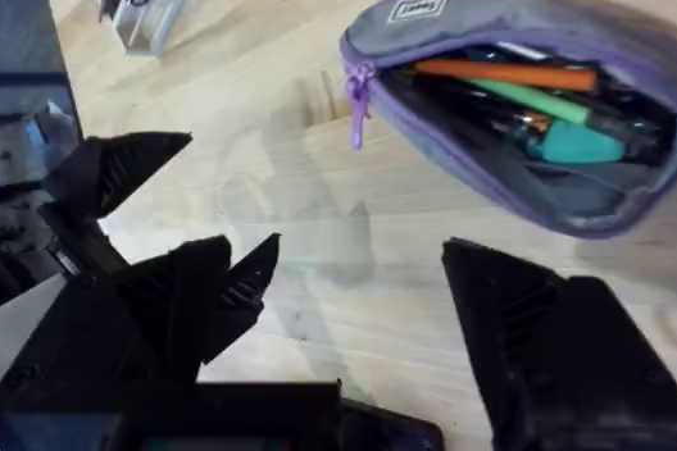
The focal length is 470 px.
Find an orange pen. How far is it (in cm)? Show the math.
Location: (507, 74)
Edges: (414, 65), (597, 81)
Apparent size = sqrt((597 - 414)**2 + (81 - 65)**2) = 184 px
Actual size ~ 10.4 cm
Depth = focal length * actual size / apparent size = 470 * 10.4 / 184 = 26.6 cm
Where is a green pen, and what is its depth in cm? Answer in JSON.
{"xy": [532, 105], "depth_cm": 26.7}
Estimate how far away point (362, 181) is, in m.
0.423
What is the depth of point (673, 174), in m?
0.233
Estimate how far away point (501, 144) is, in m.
0.285
